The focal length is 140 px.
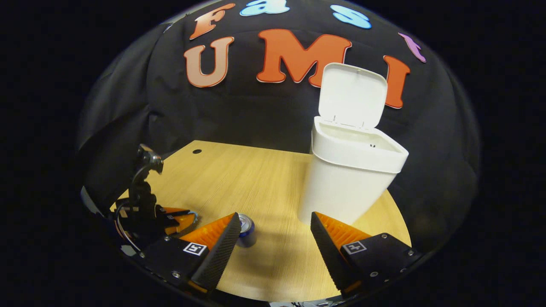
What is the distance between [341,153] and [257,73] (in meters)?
0.49

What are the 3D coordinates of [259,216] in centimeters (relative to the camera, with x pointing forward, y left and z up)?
(35.4, 4.0, -18.9)

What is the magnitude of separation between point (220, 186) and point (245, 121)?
0.38 m

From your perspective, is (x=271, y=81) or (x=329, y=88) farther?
(x=271, y=81)

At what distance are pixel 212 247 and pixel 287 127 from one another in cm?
60.3

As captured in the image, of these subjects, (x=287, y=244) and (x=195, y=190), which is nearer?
(x=287, y=244)

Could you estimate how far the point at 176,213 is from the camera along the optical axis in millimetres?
238

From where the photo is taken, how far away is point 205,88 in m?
0.53

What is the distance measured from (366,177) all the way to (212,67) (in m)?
0.72

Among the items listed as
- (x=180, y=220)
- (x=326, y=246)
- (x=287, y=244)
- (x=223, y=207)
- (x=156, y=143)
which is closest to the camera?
(x=326, y=246)

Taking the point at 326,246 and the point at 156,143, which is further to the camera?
the point at 156,143

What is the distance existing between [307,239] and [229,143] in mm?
677

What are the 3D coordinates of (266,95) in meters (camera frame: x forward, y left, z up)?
(0.523, 0.030, 0.298)

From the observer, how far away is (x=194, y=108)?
0.60 m

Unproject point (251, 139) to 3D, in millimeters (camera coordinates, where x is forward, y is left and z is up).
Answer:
(710, 118, 112)

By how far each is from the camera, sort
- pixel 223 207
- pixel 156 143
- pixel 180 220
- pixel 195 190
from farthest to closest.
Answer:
pixel 156 143 > pixel 195 190 > pixel 223 207 > pixel 180 220

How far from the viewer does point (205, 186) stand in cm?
44.2

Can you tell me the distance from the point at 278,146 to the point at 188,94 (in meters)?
0.60

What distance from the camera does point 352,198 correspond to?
240 millimetres

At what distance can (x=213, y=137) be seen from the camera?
0.75 m

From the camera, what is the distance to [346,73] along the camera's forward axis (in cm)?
25.0

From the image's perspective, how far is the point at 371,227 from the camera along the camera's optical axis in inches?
11.30

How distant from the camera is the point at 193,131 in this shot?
683 millimetres
